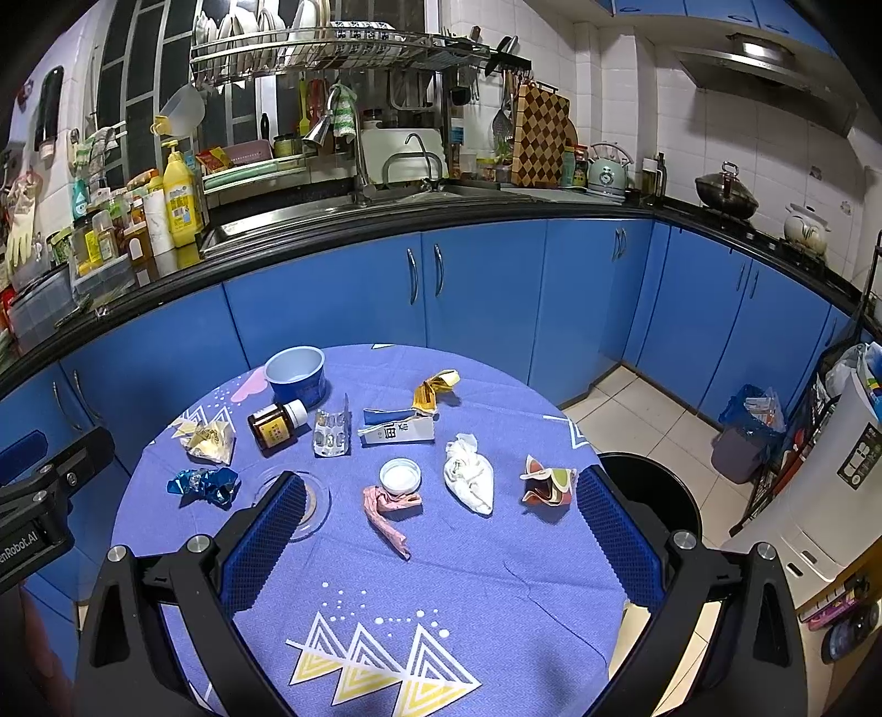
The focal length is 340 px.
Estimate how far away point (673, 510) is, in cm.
38.0
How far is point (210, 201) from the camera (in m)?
0.739
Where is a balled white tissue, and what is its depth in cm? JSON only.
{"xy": [470, 481], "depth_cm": 31.0}
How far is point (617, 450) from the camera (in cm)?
111.3
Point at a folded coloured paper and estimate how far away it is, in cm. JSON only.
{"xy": [549, 481], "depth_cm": 27.3}
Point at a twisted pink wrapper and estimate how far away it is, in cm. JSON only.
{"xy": [380, 518], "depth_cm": 27.9}
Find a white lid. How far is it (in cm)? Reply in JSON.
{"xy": [400, 477], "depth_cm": 33.4}
